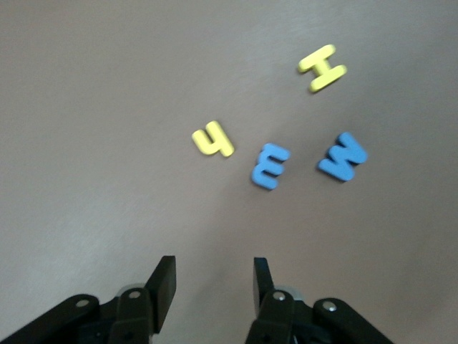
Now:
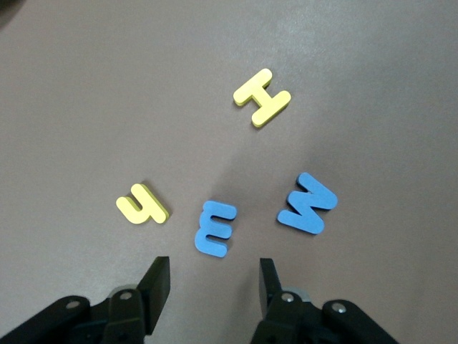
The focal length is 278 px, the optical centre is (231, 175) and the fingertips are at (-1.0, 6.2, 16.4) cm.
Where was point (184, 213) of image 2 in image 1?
[247, 150]
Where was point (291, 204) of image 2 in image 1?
[331, 156]
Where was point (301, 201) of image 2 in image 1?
[339, 154]
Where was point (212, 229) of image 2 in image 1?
[267, 167]
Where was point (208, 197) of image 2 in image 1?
[268, 140]
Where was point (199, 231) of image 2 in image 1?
[256, 167]
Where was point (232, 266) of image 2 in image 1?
[278, 198]
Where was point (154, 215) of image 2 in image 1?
[222, 149]
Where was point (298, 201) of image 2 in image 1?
[336, 153]
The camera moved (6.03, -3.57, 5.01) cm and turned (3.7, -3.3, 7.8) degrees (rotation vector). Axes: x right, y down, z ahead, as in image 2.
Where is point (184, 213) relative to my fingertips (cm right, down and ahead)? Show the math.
Match in image 1: (247, 150)
Lens distortion: small
Corrected for the turn = (247, 150) rotated by (-3.7, 3.3, -7.8) degrees = (261, 165)
Parallax in x = 261 - 184 = 77 px
Pixels from centre = 261 - 231 = 30 px
Depth = (focal length * move right - pixels from centre * move ahead) / parallax = (278 * 6.03 - 30 * 5.01) / 77 = (1676.34 - 150.3) / 77 = 1526.04 / 77 = 19.8 cm
Right of the camera = (x - centre x) * depth / focal length = (184 - 231) * 19.8 / 278 = -3.3 cm
Down from the camera = (y - centre y) * depth / focal length = (213 - 175) * 19.8 / 278 = 2.7 cm
From the fingertips = (right, down, depth) - fingertips = (-3.3, 2.7, 19.8) - (-1.0, 6.2, 16.4) = (-2.3, -3.5, 3.4) cm
Between the fingers? no
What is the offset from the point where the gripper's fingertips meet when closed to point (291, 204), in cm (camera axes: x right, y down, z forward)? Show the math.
Match in image 1: (331, 156)
Lens distortion: small
Corrected for the turn = (331, 156) rotated by (-3.7, 3.3, -7.8) degrees = (347, 159)
Parallax in x = 347 - 291 = 56 px
Pixels from centre = 347 - 231 = 116 px
Depth = (focal length * move right - pixels from centre * move ahead) / parallax = (278 * 6.03 - 116 * 5.01) / 56 = (1676.34 - 581.16) / 56 = 1095.18 / 56 = 19.6 cm
Right of the camera = (x - centre x) * depth / focal length = (291 - 231) * 19.6 / 278 = 4.2 cm
Down from the camera = (y - centre y) * depth / focal length = (204 - 175) * 19.6 / 278 = 2.0 cm
From the fingertips = (right, down, depth) - fingertips = (4.2, 2.0, 19.6) - (-1.0, 6.2, 16.4) = (5.2, -4.2, 3.2) cm
Between the fingers? no
